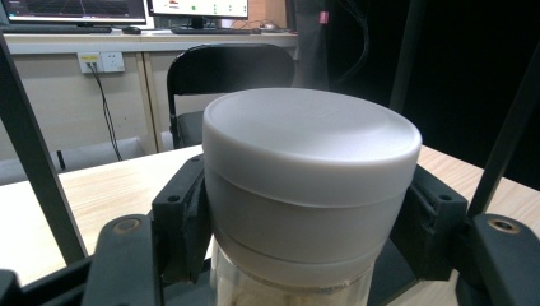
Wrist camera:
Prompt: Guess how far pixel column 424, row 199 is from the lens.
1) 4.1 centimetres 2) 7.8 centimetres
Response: 2

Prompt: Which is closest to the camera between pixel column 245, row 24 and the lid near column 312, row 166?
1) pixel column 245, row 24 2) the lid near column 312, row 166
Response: 2

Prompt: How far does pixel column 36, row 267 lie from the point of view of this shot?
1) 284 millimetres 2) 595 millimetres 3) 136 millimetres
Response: 1

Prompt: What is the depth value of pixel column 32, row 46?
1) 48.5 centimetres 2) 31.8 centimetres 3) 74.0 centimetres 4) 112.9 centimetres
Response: 4

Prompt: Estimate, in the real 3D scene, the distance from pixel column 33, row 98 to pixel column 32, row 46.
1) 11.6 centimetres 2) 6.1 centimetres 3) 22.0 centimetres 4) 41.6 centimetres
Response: 3

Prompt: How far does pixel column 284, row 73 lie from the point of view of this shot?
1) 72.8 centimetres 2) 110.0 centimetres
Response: 2

